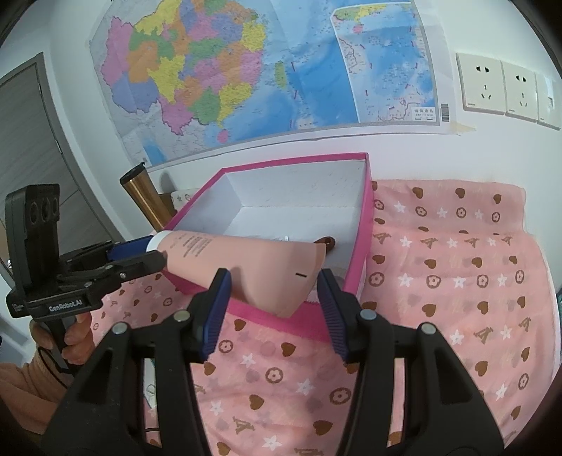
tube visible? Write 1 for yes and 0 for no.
1

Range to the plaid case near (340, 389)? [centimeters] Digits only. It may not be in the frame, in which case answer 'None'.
None

